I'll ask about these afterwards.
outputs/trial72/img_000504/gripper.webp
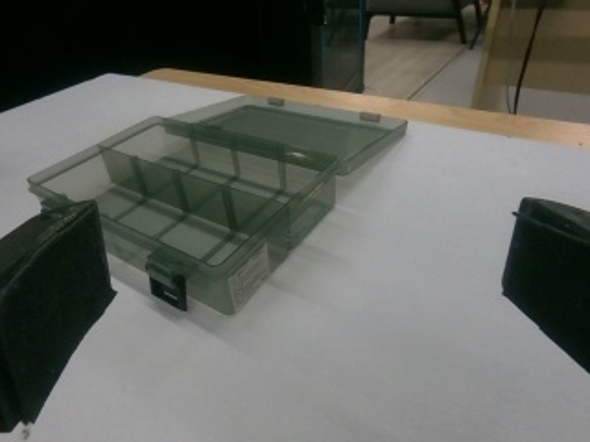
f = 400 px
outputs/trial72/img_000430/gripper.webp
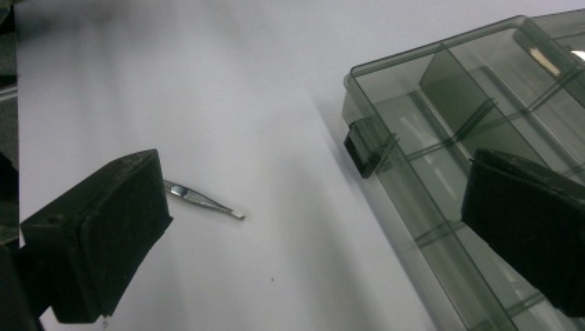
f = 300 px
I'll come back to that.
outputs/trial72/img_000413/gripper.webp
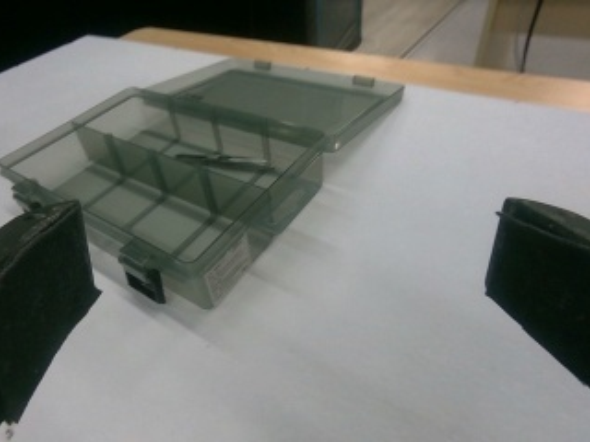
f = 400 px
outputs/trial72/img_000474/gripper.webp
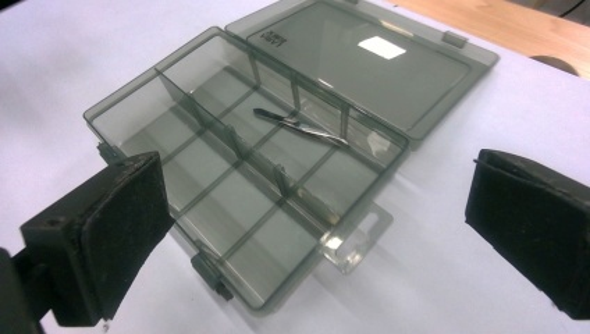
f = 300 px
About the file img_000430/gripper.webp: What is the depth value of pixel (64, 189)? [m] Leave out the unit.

0.181

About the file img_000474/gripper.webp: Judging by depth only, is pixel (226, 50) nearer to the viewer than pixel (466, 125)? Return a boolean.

False

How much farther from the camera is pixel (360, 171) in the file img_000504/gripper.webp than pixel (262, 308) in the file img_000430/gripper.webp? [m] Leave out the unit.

0.192

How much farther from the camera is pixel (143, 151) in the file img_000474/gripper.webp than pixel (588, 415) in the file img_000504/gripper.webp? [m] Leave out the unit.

0.084

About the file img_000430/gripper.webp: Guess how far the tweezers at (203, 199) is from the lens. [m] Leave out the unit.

0.177

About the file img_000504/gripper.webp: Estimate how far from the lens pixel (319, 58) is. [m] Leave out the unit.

1.645

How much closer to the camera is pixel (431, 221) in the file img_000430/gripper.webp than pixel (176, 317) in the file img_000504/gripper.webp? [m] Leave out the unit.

0.086

